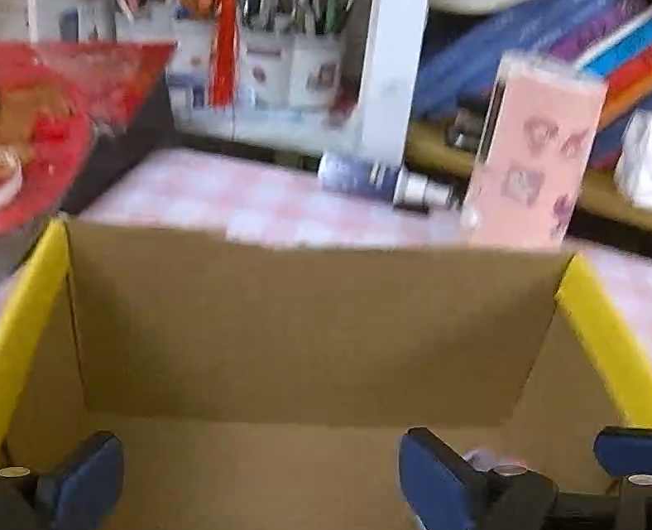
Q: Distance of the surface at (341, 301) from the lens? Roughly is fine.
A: The camera is 11 inches from the surface at (341, 301).
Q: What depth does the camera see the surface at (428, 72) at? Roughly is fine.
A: Roughly 23 inches from the viewpoint.
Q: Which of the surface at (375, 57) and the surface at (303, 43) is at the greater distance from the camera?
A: I think the surface at (303, 43).
